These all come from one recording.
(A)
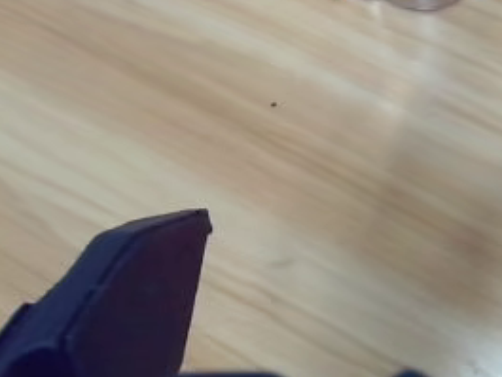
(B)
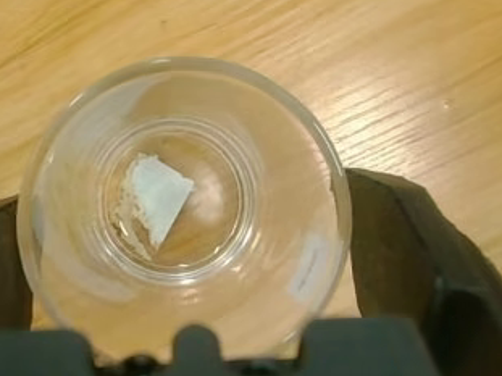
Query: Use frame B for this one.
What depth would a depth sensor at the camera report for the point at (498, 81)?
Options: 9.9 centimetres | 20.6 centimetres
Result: 20.6 centimetres
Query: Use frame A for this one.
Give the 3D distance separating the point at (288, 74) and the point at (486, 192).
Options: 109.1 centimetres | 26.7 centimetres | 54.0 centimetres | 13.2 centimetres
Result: 13.2 centimetres
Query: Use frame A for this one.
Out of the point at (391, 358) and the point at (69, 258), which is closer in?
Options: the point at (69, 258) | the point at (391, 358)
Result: the point at (391, 358)
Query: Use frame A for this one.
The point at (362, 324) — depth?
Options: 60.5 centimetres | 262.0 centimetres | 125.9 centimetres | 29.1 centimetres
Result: 29.1 centimetres
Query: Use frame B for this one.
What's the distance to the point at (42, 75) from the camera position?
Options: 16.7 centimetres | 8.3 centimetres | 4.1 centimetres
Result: 16.7 centimetres
